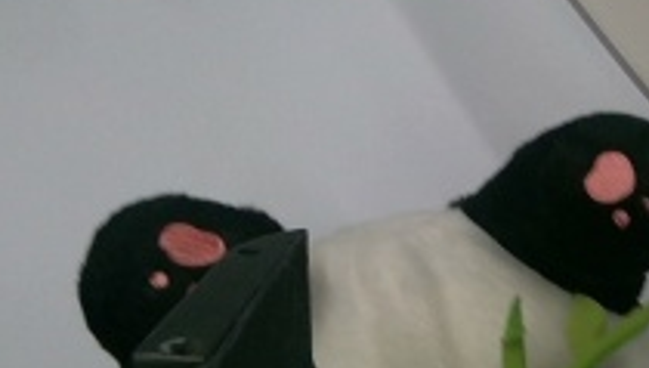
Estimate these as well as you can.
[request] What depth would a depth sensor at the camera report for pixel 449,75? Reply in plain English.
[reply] Pixel 449,75 sits about 13.0in away.
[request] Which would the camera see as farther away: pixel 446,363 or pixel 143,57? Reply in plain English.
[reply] Pixel 143,57 is further.
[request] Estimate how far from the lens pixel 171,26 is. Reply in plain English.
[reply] Looks like 14.4in.
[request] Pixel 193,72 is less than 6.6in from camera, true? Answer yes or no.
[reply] No
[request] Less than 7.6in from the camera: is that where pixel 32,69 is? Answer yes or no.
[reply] No
